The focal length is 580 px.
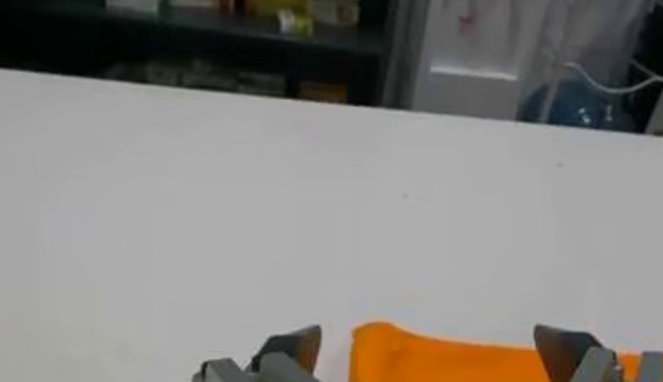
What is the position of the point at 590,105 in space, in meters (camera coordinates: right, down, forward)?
(0.754, -0.249, 1.602)

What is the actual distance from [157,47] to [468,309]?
5.366 feet

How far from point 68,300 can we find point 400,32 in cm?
139.0

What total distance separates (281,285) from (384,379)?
0.074 meters

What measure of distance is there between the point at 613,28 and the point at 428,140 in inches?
63.32

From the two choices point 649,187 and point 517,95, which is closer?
point 649,187

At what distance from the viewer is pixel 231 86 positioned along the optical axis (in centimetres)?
173.6

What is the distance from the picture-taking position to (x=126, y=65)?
1748mm

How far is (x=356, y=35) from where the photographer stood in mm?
1566

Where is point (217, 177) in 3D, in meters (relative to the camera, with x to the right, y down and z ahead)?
(-0.069, -0.008, 0.365)

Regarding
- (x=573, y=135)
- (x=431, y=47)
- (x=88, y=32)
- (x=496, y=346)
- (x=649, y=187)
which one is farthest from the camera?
(x=88, y=32)

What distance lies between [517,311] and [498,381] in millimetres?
49

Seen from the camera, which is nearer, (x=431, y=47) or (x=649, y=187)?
(x=649, y=187)

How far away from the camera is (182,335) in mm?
261

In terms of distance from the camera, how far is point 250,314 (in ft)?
0.900

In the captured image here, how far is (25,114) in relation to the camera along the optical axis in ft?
1.336

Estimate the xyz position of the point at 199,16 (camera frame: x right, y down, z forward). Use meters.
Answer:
(-0.332, -0.446, 1.542)

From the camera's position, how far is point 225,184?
1.182 feet

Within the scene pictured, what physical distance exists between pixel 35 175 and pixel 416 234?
0.724 feet

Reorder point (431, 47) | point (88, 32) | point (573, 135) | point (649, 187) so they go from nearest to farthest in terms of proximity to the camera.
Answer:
point (649, 187) < point (573, 135) < point (431, 47) < point (88, 32)

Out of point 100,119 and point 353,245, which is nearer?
point 353,245

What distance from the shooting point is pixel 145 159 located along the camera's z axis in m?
0.374

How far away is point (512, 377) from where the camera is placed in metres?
0.250
